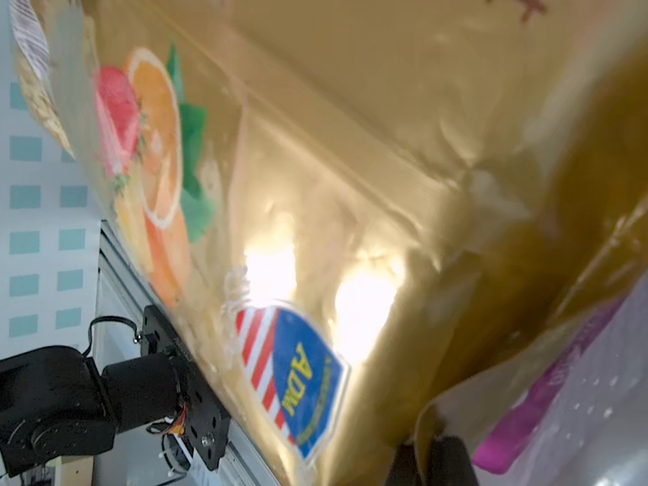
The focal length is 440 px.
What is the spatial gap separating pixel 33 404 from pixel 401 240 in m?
0.43

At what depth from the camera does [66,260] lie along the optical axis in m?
0.73

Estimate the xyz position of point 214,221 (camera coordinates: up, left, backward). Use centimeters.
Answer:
(0.5, 2.2, -10.5)

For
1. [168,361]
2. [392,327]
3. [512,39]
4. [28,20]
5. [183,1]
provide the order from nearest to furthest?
[512,39] → [392,327] → [183,1] → [28,20] → [168,361]

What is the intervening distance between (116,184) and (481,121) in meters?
0.12

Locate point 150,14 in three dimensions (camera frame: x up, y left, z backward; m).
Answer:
(0.048, 0.037, -0.110)

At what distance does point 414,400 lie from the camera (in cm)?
8.2

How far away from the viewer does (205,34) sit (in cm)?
9.3

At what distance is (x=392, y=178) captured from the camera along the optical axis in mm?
67

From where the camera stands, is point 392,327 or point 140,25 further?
point 140,25

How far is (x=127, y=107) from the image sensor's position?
0.13 m

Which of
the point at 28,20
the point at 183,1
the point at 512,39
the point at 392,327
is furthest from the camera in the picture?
the point at 28,20

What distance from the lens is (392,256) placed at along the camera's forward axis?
0.07 m

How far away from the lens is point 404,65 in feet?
0.20

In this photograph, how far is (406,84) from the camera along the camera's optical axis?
0.203ft

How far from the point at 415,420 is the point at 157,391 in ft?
1.47

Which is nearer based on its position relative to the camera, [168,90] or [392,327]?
[392,327]

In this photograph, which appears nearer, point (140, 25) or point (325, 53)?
point (325, 53)

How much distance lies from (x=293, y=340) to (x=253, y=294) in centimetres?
1.3

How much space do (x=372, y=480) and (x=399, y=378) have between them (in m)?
0.03

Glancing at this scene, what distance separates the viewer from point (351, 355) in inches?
3.26

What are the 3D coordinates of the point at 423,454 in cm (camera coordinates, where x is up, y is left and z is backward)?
(-3.6, -1.9, -8.1)
